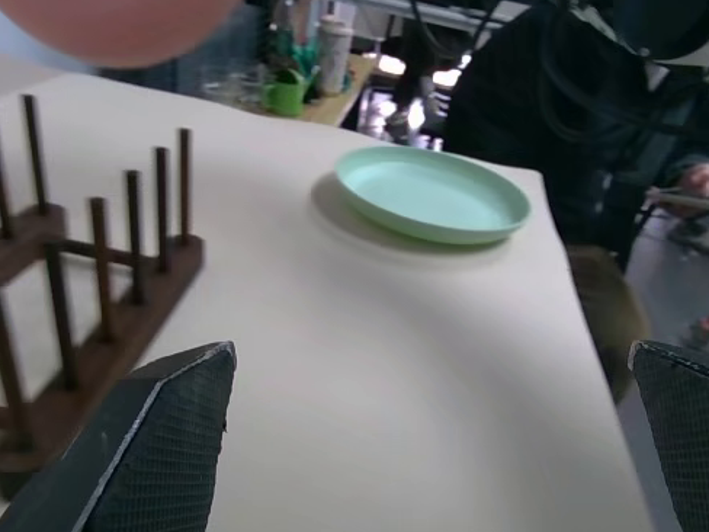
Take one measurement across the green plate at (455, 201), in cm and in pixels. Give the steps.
Actual size: about 19.0 cm
Edge pixels: (336, 176), (526, 217)
Apparent size = sqrt((526 - 336)^2 + (217 - 176)^2) = 194 px
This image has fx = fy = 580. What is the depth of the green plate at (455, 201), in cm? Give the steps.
Distance = focal length * actual size / apparent size = 580 * 19.0 / 194 = 56.8 cm
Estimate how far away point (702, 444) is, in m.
0.08
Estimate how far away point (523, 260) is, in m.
0.51
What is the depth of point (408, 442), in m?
0.30
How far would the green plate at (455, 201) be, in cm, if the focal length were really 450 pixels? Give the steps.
Distance = focal length * actual size / apparent size = 450 * 19.0 / 194 = 44.1 cm
